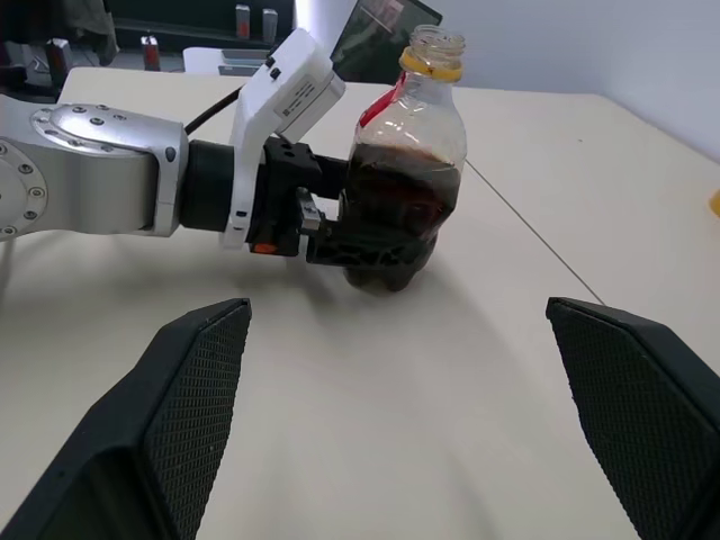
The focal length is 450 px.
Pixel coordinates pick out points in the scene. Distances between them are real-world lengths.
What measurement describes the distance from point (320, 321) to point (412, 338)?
0.061 metres

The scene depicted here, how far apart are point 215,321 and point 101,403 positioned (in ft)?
0.082

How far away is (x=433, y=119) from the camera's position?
26.6 cm

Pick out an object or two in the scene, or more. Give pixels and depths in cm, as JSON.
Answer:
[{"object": "drink", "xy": [394, 208], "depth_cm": 26.9}, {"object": "bottle", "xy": [403, 186], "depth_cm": 26.3}]

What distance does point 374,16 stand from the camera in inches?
37.86

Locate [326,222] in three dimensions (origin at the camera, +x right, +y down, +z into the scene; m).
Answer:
(-0.017, -0.030, 0.255)

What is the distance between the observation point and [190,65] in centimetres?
86.9

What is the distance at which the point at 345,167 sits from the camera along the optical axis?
0.282 m

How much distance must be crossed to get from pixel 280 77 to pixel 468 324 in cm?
19.7

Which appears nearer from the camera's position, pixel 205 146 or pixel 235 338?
pixel 235 338

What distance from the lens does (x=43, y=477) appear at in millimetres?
53

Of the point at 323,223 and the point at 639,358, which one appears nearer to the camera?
the point at 639,358

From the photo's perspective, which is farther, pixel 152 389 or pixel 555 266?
pixel 555 266

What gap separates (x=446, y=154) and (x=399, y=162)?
31 mm

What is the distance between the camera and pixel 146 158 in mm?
218

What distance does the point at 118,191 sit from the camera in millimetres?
219

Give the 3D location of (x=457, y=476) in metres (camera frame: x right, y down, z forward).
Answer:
(0.051, 0.102, 0.222)

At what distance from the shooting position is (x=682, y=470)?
0.204ft
